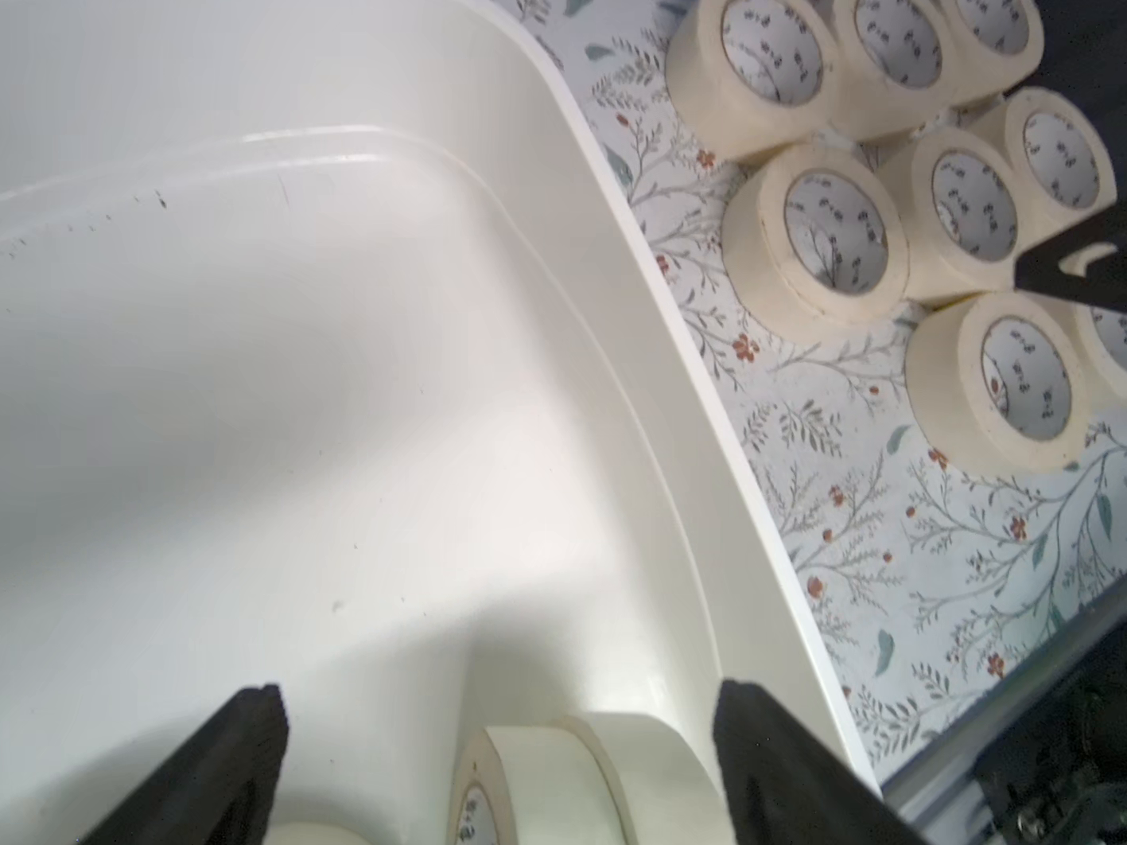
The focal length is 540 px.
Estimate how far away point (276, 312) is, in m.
0.267
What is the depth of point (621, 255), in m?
0.231
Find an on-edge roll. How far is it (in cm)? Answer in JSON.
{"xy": [751, 65], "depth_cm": 37.3}
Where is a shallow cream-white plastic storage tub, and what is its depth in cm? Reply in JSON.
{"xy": [220, 380], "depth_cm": 25.4}
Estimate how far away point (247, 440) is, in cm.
25.2
